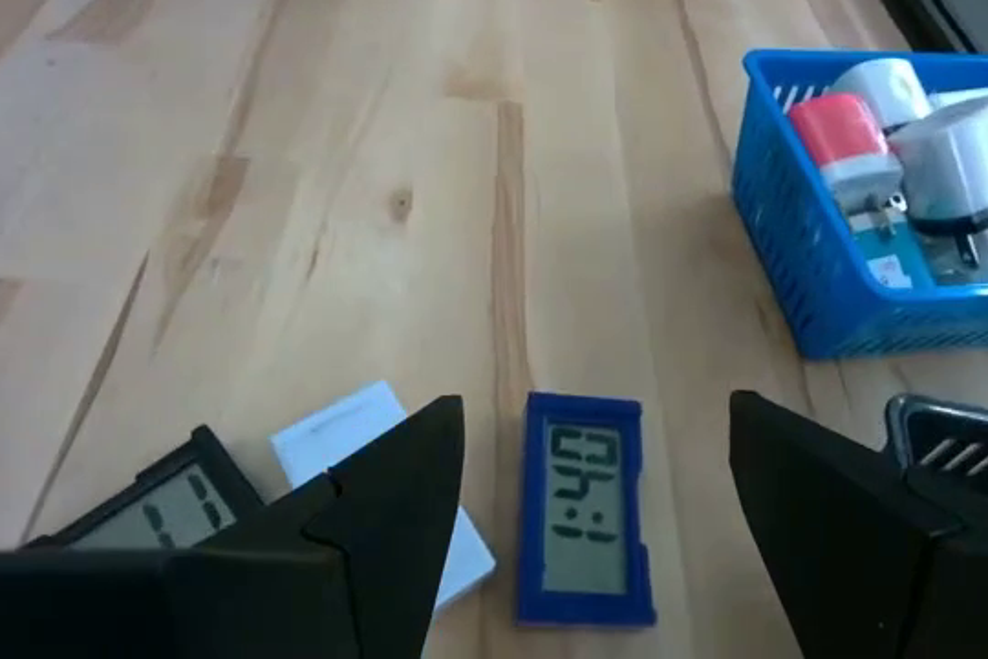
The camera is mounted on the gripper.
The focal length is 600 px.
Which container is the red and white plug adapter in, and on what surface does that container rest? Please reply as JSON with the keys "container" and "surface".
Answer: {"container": "blue plastic basket", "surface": "wooden table"}
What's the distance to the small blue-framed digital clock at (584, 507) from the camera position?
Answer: 16.3 centimetres, roughly.
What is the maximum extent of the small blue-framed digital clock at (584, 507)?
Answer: I'd guess 6.1 centimetres.
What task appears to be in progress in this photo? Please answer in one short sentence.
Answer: The gripper appears to be positioned to pick up a small item from the wooden table, possibly to sort it into a basket.
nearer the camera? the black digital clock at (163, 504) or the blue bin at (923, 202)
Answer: Closer: the black digital clock
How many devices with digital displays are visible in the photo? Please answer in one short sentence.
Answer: Two devices with digital displays are visible.
